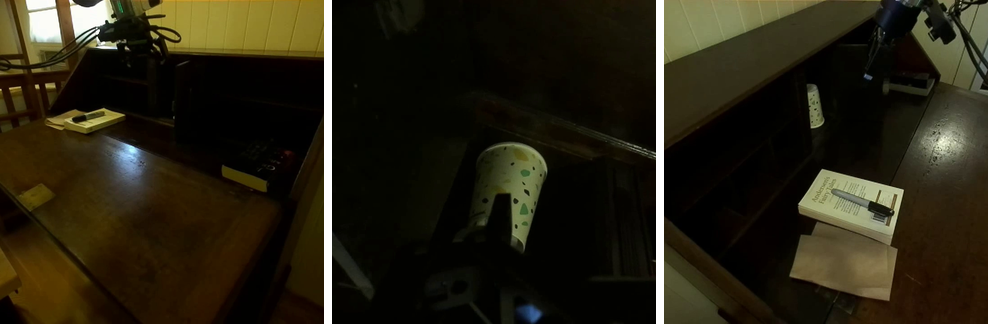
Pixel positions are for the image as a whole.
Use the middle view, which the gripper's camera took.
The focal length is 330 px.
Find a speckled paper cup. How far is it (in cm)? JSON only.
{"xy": [525, 180], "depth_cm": 35.0}
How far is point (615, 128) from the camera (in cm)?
36.2
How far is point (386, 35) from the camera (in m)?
0.165
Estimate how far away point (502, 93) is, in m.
0.344
